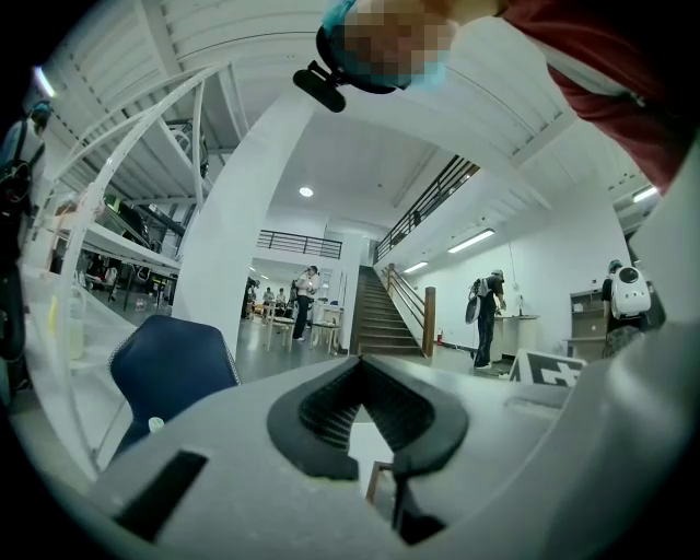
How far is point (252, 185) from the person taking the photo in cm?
69.8

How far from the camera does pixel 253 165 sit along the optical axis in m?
0.674

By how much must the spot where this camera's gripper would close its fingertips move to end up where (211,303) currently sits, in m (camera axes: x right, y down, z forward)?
(-0.611, 0.050, 0.458)

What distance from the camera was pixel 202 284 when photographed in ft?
1.768

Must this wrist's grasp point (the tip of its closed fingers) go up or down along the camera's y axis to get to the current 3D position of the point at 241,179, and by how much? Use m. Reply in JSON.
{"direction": "up", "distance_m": 0.537}

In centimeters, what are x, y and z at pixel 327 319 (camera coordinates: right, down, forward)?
(-41.3, 63.8, 250.8)

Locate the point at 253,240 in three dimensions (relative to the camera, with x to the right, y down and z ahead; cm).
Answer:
(-53.7, -20.8, 78.7)

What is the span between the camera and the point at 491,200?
218.9 cm

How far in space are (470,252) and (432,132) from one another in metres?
2.923

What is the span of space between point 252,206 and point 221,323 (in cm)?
59.3

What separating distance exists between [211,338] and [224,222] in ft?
1.619

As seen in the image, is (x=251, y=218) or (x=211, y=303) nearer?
(x=211, y=303)

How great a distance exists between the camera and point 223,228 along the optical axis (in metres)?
0.605

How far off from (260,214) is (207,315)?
1.926 ft

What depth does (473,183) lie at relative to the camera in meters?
1.915

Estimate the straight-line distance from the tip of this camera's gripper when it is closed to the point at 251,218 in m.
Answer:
0.909

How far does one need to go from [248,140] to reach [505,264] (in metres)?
3.942

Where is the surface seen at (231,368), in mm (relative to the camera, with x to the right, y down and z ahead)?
(-413, 300, 441)

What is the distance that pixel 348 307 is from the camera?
8.288 ft

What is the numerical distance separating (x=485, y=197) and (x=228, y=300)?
125.08 inches

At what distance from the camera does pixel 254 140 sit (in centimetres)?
65.6

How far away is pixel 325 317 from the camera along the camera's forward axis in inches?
98.86
